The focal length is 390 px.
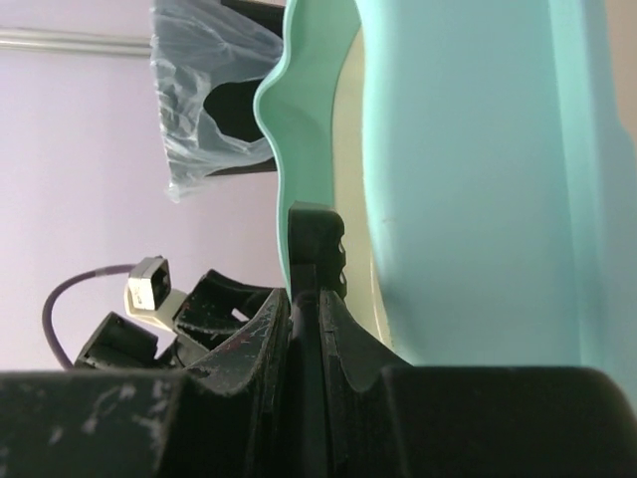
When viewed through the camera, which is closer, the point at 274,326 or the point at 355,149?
the point at 274,326

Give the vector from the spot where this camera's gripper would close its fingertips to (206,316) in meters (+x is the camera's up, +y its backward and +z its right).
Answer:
(-0.054, -0.239, -0.108)

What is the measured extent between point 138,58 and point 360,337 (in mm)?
929

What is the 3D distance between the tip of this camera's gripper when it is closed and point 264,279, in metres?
0.723

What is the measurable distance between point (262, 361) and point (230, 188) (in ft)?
2.650

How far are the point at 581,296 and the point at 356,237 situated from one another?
12.40 inches

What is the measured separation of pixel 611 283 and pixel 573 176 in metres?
0.037

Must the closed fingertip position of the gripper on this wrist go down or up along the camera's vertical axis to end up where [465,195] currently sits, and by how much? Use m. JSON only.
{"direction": "up", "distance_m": 0.036}

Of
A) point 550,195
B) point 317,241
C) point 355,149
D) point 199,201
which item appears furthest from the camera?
point 199,201

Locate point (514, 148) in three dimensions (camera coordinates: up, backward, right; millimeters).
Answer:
(32, -133, 67)

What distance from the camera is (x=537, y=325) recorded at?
0.131 m

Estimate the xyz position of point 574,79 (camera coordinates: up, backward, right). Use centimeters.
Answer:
(5.5, -12.9, 8.6)

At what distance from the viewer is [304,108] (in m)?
0.413

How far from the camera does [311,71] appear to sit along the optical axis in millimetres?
373

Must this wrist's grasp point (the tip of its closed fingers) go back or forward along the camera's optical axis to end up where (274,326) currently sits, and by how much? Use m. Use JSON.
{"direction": "back", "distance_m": 0.046}

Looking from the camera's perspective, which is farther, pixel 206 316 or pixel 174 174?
pixel 174 174

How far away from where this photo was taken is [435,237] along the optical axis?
0.133 metres

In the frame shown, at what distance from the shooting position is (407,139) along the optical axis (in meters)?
0.135

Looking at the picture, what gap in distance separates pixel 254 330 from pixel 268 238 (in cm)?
77.3

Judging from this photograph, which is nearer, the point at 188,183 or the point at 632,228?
the point at 632,228

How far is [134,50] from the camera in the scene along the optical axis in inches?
31.95

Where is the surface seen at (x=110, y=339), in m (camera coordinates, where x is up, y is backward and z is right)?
(-0.100, -0.398, -0.213)

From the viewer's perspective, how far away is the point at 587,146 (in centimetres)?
12.5

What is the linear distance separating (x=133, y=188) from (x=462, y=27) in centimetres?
80.1

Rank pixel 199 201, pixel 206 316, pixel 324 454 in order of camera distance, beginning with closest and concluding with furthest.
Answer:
pixel 324 454 → pixel 206 316 → pixel 199 201

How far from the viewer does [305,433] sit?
0.287 feet

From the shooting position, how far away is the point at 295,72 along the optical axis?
1.193 ft
